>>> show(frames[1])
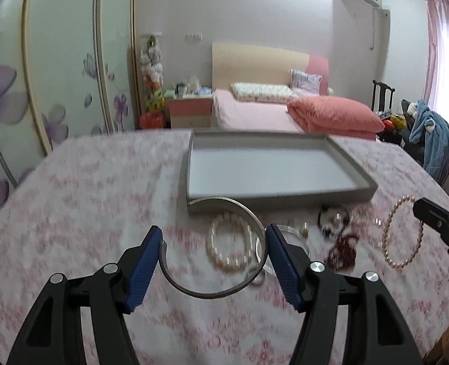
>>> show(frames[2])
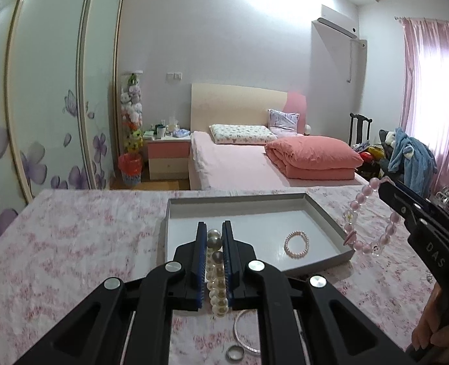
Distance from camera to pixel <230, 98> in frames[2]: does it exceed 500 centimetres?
no

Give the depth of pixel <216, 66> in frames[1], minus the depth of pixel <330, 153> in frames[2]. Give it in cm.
62.6 centimetres

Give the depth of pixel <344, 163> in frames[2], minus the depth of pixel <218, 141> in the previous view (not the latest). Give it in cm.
91.7 centimetres

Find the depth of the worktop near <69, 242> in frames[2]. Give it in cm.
27.8 centimetres

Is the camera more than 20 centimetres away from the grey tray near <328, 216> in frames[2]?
yes

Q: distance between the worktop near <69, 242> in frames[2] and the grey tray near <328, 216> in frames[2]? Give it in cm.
52.5 centimetres

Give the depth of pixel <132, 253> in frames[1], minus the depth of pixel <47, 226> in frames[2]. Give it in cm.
-21.2 centimetres

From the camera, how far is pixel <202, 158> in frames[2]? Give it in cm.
156.5 centimetres

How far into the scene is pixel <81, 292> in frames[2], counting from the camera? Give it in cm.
20.1 centimetres

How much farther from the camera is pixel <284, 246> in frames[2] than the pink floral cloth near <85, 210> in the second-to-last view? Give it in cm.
8.7 centimetres

